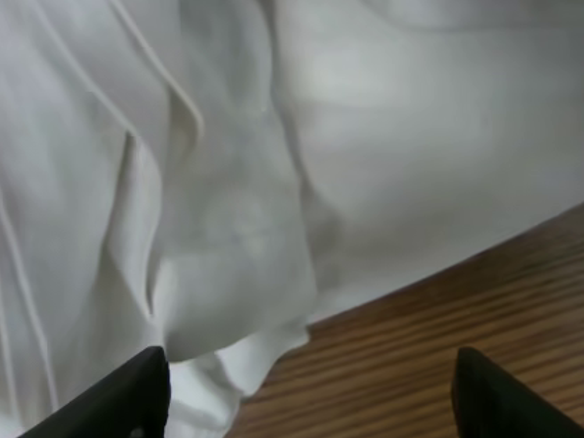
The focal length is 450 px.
(1) How far into the scene is pixel (x=505, y=390), counting from the camera? No need to be exact.
Solution: 7 centimetres.
(2) What's the distance from my viewpoint to pixel (x=447, y=433)? No need to be exact.
Solution: 20 centimetres.
(3) Is pixel (x=282, y=427) farther from the camera than pixel (x=91, y=376), or is it the other way around?
Solution: Pixel (x=282, y=427).
(4) How much distance separates the camera from pixel (x=330, y=302)? No need to be exact.
Solution: 17 centimetres.
(5) how far pixel (x=91, y=376) from pixel (x=515, y=264)
No need to be exact.
Solution: 15 centimetres.
(6) Length of the straight line joining pixel (x=330, y=302) and pixel (x=447, y=433)? No need to be exact.
Solution: 9 centimetres.
(7) Please report the distance between the lens and pixel (x=515, y=264). No need to be exact.
Solution: 17 centimetres.
